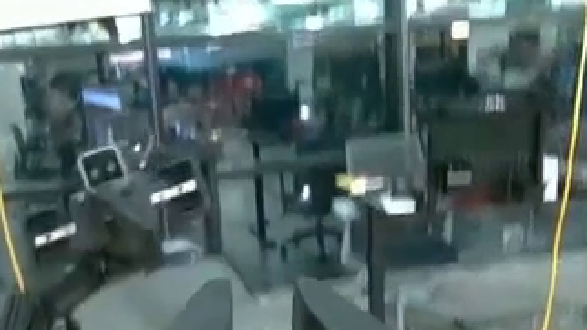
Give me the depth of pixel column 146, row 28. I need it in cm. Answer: ~339 centimetres
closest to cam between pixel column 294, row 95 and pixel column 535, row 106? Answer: Pixel column 535, row 106
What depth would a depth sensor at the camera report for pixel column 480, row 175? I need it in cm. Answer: ~249 centimetres
